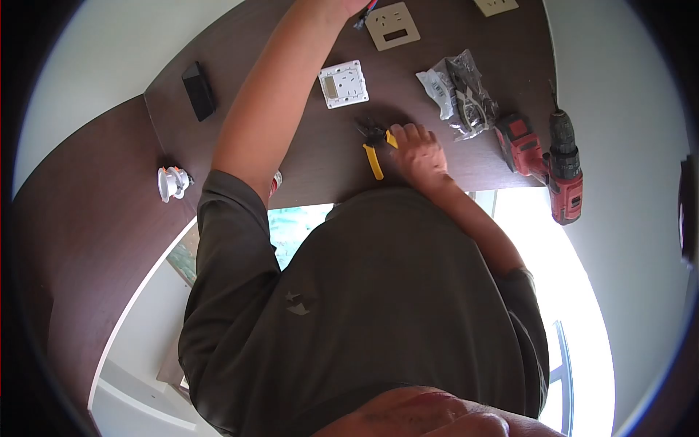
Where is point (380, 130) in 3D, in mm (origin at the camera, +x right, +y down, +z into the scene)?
(52, -168, 437)

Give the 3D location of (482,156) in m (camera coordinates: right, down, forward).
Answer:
(0.282, -0.123, 0.428)

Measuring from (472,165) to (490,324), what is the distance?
362 mm

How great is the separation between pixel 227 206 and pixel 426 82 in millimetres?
384

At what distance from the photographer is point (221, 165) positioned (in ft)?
0.66

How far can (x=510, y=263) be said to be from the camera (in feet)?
0.95

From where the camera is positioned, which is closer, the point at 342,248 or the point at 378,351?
the point at 378,351

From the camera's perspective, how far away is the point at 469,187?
0.47 m

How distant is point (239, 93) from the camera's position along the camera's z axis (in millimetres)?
188

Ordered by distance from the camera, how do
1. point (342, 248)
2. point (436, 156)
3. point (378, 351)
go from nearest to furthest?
point (378, 351), point (342, 248), point (436, 156)

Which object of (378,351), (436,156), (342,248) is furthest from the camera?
(436,156)

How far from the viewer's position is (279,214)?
1.76 m

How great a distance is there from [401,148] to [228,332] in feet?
1.20

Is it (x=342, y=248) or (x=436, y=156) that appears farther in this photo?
(x=436, y=156)

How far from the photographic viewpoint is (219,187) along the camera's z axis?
0.675 feet

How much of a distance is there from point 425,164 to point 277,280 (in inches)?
11.56

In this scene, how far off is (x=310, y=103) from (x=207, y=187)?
0.33 metres

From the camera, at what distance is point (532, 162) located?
30.9 centimetres

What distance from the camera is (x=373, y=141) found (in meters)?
0.46

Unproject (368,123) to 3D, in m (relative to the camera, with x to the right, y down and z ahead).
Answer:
(0.026, -0.183, 0.436)

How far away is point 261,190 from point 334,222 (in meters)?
0.14

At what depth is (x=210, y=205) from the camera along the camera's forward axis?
19.9 cm
